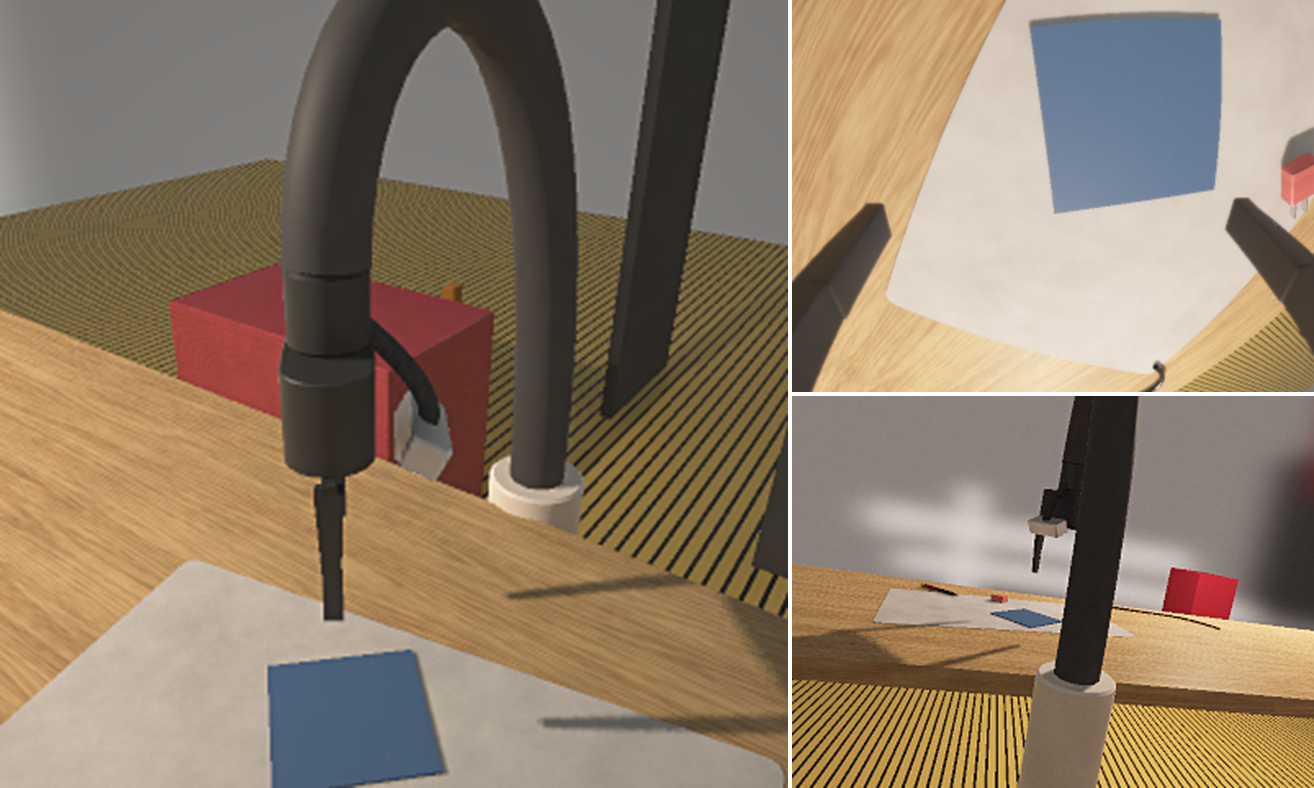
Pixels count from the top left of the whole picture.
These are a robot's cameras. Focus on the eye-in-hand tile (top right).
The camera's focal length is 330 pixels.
Input: What is the lateral distance, with direction, from the gripper tips to the plug? Round it.
Output: 18 cm right
Input: How far ahead of the fingertips, along the gripper's axis, is the plug? Round it.
Output: about 8 cm
